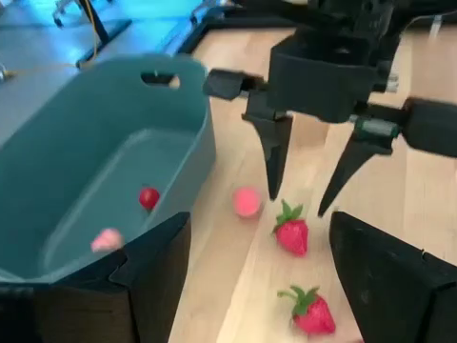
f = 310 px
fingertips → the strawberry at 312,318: 17 cm
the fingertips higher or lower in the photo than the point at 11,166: lower
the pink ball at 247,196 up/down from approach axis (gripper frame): 8 cm down
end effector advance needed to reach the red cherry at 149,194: 24 cm
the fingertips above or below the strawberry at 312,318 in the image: above
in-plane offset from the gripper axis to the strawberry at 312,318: 5 cm to the right and 13 cm down
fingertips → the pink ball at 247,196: 23 cm
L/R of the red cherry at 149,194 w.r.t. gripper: left
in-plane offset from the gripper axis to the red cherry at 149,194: 11 cm to the left and 9 cm down
